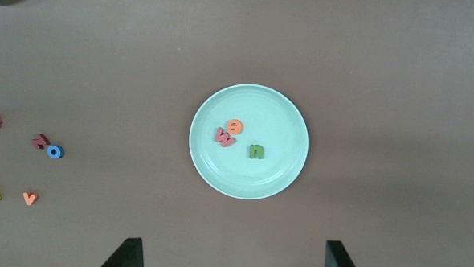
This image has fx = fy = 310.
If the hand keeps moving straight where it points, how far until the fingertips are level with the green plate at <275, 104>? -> About 14.2 in along the axis.
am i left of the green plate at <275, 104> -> yes
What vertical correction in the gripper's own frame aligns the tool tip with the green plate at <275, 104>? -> You'd move 2.6 in up.
